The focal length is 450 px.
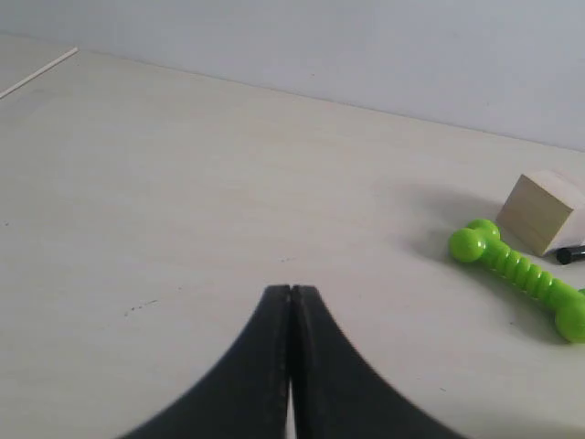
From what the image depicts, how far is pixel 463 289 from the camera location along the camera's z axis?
38.8cm

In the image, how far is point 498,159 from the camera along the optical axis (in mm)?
598

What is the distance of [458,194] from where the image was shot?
1.681 ft

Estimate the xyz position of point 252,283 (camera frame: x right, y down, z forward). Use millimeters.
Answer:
(-30, 67, 356)

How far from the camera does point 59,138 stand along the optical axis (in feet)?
1.56

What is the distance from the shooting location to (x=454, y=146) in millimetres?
610

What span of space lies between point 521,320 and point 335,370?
1.152ft

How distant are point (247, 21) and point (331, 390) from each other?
2.005ft

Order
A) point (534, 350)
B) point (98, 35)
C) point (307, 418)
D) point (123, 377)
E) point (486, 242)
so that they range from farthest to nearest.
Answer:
point (98, 35), point (486, 242), point (534, 350), point (123, 377), point (307, 418)

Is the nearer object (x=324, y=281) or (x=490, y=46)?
(x=324, y=281)

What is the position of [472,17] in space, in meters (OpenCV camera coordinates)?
(0.231, -0.231, 0.579)

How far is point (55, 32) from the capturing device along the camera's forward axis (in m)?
0.66

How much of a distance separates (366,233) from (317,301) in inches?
13.04

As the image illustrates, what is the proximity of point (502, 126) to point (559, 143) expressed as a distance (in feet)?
0.29

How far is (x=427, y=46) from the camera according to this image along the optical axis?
60.6cm

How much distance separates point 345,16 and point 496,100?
0.25m

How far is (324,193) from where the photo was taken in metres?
0.47

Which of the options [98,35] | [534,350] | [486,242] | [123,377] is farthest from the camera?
[98,35]

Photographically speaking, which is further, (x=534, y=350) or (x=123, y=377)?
(x=534, y=350)

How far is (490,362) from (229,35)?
0.51 m

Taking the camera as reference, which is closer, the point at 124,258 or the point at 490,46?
the point at 124,258

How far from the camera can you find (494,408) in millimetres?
302

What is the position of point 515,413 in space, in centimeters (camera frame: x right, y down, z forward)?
(14.9, 14.2, 30.1)
